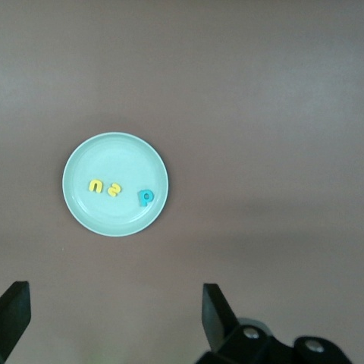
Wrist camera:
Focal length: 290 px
What side-to-side motion aligns the claw with the green plate @ (x=114, y=156)? Use cm. Round it.
left: 3
How much more must the gripper move forward for its fingers to be level with the green plate @ (x=114, y=156)? Use cm. Round it. Leave out the unit.
41
